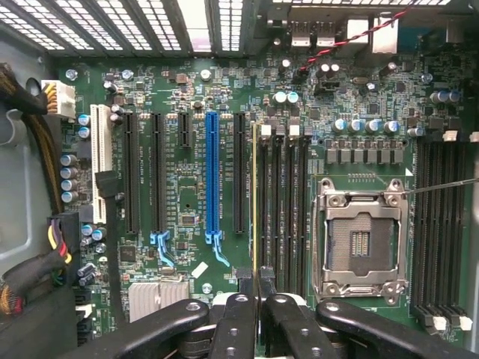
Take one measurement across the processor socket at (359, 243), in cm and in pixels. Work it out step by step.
Physical span ≈ 8.3 cm
Edges: (359, 191), (359, 295)
Apparent span = 295 − 191 = 104 px
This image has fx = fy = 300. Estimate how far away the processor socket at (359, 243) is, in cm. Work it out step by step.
Depth = focal length × physical span ÷ apparent span = 300 × 8.3 ÷ 104 = 23.9 cm
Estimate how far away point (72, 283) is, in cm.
21.7
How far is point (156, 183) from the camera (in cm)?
22.0
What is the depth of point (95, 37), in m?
0.19
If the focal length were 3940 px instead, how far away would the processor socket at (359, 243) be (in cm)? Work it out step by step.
Depth = focal length × physical span ÷ apparent span = 3940 × 8.3 ÷ 104 = 314.4 cm
